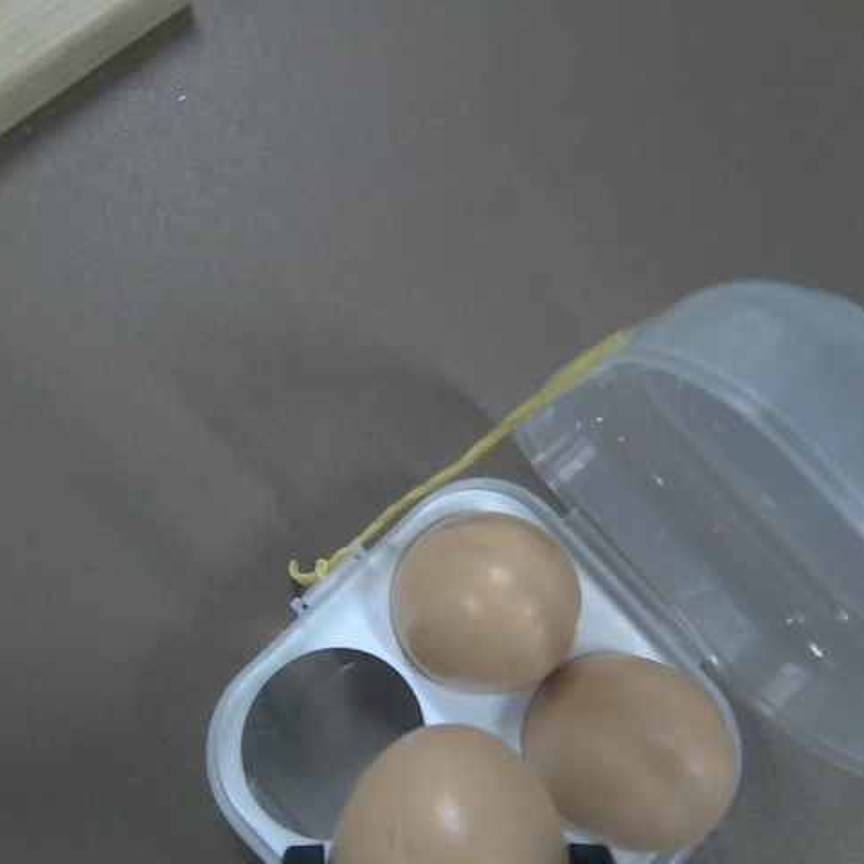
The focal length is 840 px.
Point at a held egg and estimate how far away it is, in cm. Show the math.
Location: (447, 800)
Endpoints: (351, 794), (548, 794)
Span in the image = 548 - 351 = 197 px
Physical span ≈ 3.5 cm
Depth = focal length * physical span / span in the image = 840 * 3.5 / 197 = 14.9 cm
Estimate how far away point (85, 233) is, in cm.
23.5
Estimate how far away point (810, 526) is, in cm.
18.3
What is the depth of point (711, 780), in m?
0.176
